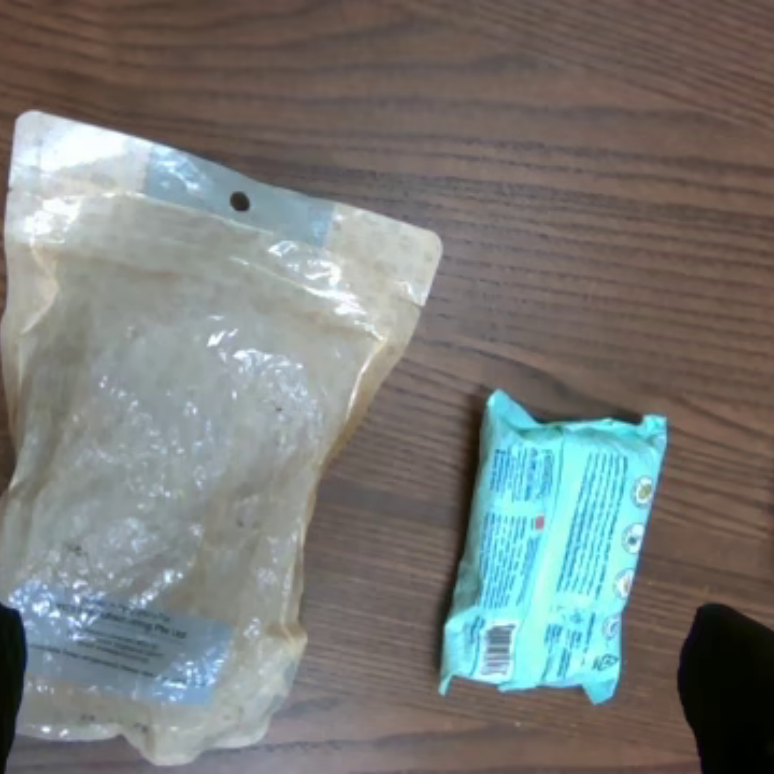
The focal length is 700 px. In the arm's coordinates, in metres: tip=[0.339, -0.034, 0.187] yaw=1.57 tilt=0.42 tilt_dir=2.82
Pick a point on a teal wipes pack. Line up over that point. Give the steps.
Teal wipes pack: at (568, 471)
Where the gripper would land: (277, 456)
Offset right in the image ≈ 0.115 m
Offset up in the image ≈ -0.008 m
Image right, in the arm's axes = (cos(yaw), sin(yaw)) = (cos(1.57), sin(1.57)) = (0.001, 1.000)
Image up, in the arm's axes = (-sin(yaw), cos(yaw)) = (-1.000, 0.001)
Move = offset right × image right + offset up × image up = 0.115 × (0.001, 1.000) + (-0.008) × (-1.000, 0.001) = (0.008, 0.115) m
New position = tip + move = (0.339, -0.034) + (0.008, 0.115) = (0.347, 0.081) m
Distance to move = √(0.008² + 0.115²) = 0.115 m
Already lined up (within 0.02 m)? 0.115 ≥ 0.02, so no
